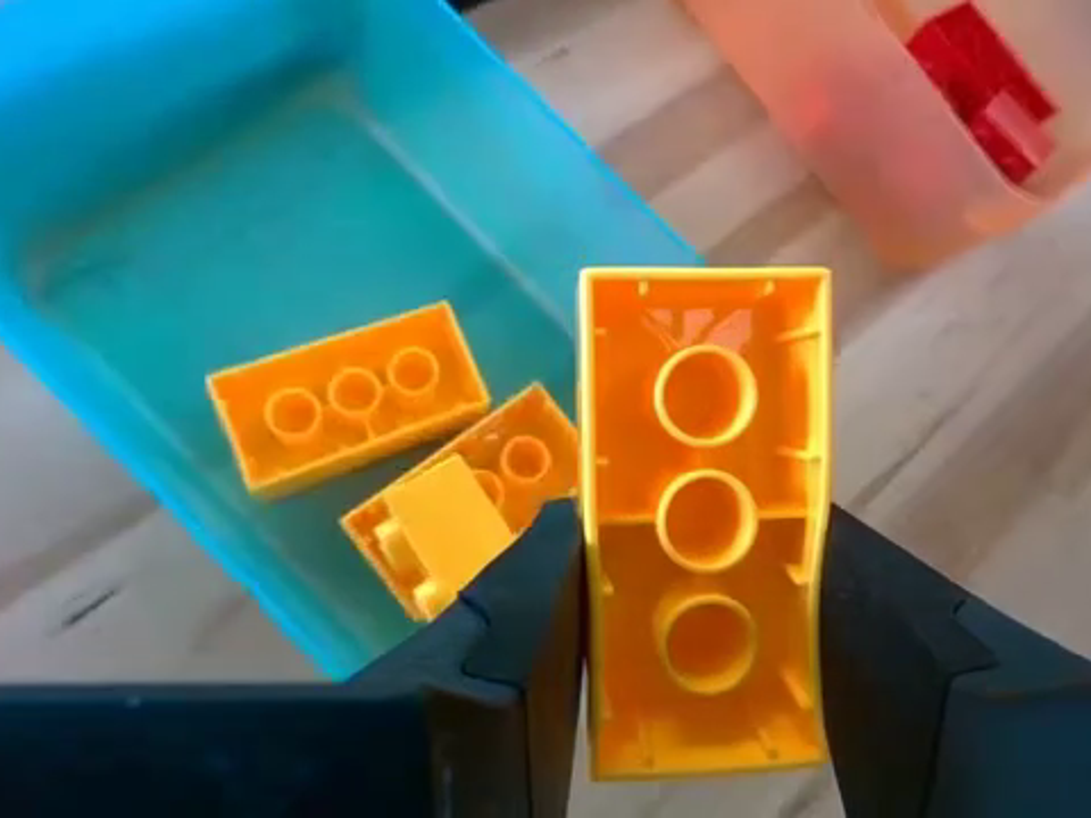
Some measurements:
Could you tell me how long the orange block at [705, 339] is in the real world? Reply in plain English.
Around 2.4 in, longest side.

Teleop here, how wide is the orange block at [705, 339] so I can set the jaws? Reply in plain English.
I'd estimate 1.2 in.

please estimate depth for the teal bin
Reply in plain English.
Depth: 8.8 in.

